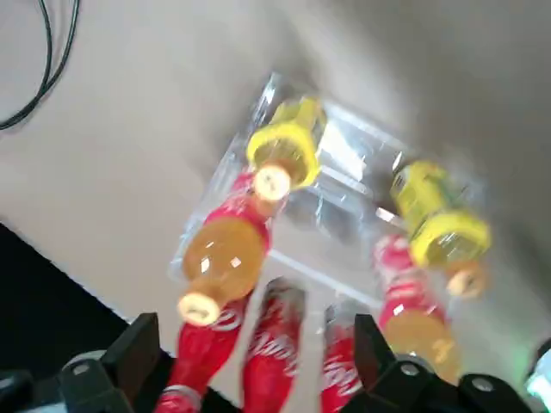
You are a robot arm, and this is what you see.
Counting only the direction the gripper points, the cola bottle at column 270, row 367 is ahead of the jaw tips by 12 cm.
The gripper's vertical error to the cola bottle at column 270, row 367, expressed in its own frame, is 10 cm down.
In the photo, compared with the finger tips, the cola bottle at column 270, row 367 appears lower.
